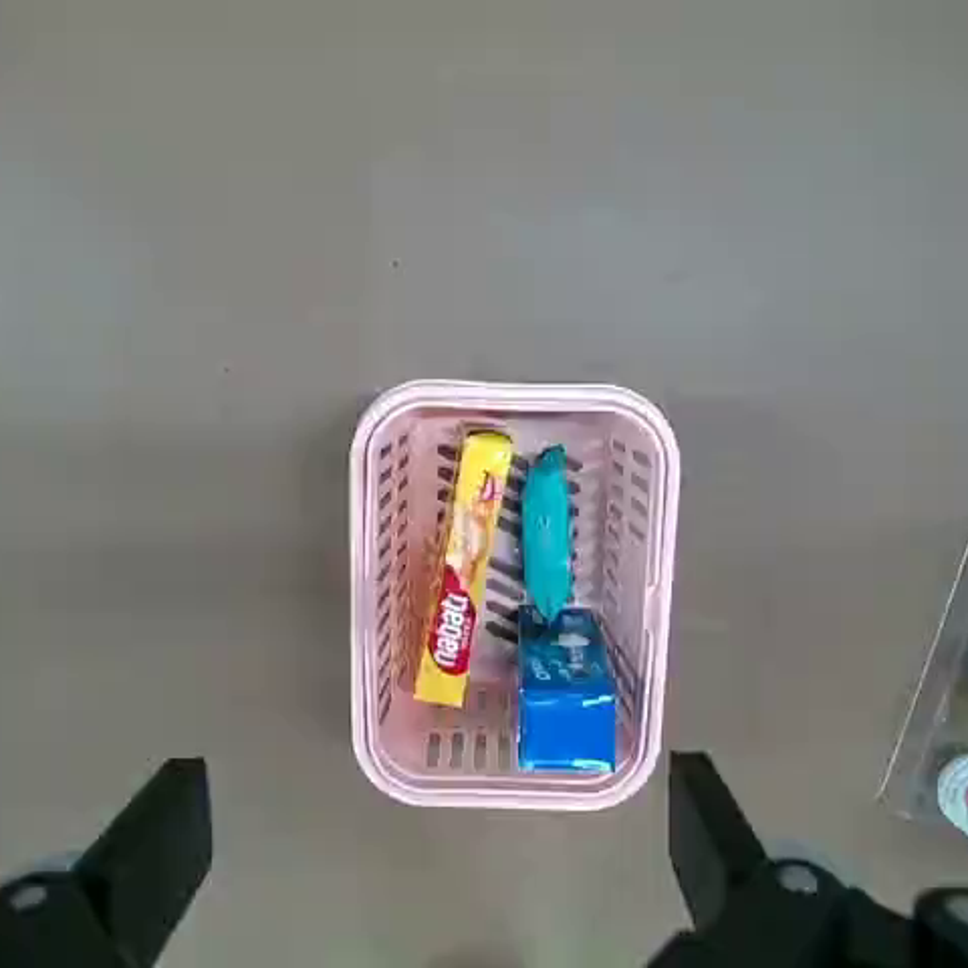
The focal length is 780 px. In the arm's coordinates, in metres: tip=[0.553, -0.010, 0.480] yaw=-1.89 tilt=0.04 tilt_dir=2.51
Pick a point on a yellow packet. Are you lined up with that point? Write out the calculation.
Yellow packet: at (462, 567)
Spot straight below the gripper: (485, 480)
Offset right in the picture ≈ -0.016 m
Offset up in the picture ≈ -0.061 m
Picture right, in the arm's axes = (cos(yaw), sin(yaw)) = (cos(-1.89), sin(-1.89)) = (-0.314, -0.949)
Picture up, in the arm's axes = (-sin(yaw), cos(yaw)) = (0.949, -0.314)
Move = offset right × picture right + offset up × picture up = -0.016 × (-0.314, -0.949) + (-0.061) × (0.949, -0.314) = (-0.053, 0.034) m
New position = tip + move = (0.553, -0.010) + (-0.053, 0.034) = (0.500, 0.024) m
Length of the move = √((-0.053)² + 0.034²) = 0.063 m
Lined up (within 0.02 m)? 0.063 ≥ 0.02, so no
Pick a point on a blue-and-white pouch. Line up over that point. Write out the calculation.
Blue-and-white pouch: at (565, 696)
Spot straight below the gripper: (485, 480)
Offset right in the picture ≈ 0.050 m
Offset up in the picture ≈ -0.123 m
Picture right, in the arm's axes = (cos(yaw), sin(yaw)) = (cos(-1.89), sin(-1.89)) = (-0.314, -0.949)
Picture up, in the arm's axes = (-sin(yaw), cos(yaw)) = (0.949, -0.314)
Move = offset right × picture right + offset up × picture up = 0.050 × (-0.314, -0.949) + (-0.123) × (0.949, -0.314) = (-0.132, -0.009) m
New position = tip + move = (0.553, -0.010) + (-0.132, -0.009) = (0.421, -0.019) m
Length of the move = √((-0.132)² + (-0.009)²) = 0.132 m
Lined up before the move (within 0.02 m)? 0.132 ≥ 0.02, so no
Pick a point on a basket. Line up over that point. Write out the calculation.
Basket: at (507, 394)
Spot straight below the gripper: (485, 480)
Offset right in the picture ≈ 0.015 m
Offset up in the picture ≈ 0.061 m
Picture right, in the arm's axes = (cos(yaw), sin(yaw)) = (cos(-1.89), sin(-1.89)) = (-0.314, -0.949)
Picture up, in the arm's axes = (-sin(yaw), cos(yaw)) = (0.949, -0.314)
Move = offset right × picture right + offset up × picture up = 0.015 × (-0.314, -0.949) + 0.061 × (0.949, -0.314) = (0.053, -0.033) m
New position = tip + move = (0.553, -0.010) + (0.053, -0.033) = (0.606, -0.043) m
Length of the move = √(0.053² + (-0.033)²) = 0.062 m
Lined up before the move (within 0.02 m)? 0.062 ≥ 0.02, so no
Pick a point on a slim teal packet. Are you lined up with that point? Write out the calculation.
Slim teal packet: at (545, 525)
Spot straight below the gripper: (485, 480)
Offset right in the picture ≈ 0.044 m
Offset up in the picture ≈ -0.041 m
Picture right, in the arm's axes = (cos(yaw), sin(yaw)) = (cos(-1.89), sin(-1.89)) = (-0.314, -0.949)
Picture up, in the arm's axes = (-sin(yaw), cos(yaw)) = (0.949, -0.314)
Move = offset right × picture right + offset up × picture up = 0.044 × (-0.314, -0.949) + (-0.041) × (0.949, -0.314) = (-0.053, -0.029) m
New position = tip + move = (0.553, -0.010) + (-0.053, -0.029) = (0.500, -0.039) m
Length of the move = √((-0.053)² + (-0.029)²) = 0.060 m
Lined up (within 0.02 m)? 0.060 ≥ 0.02, so no
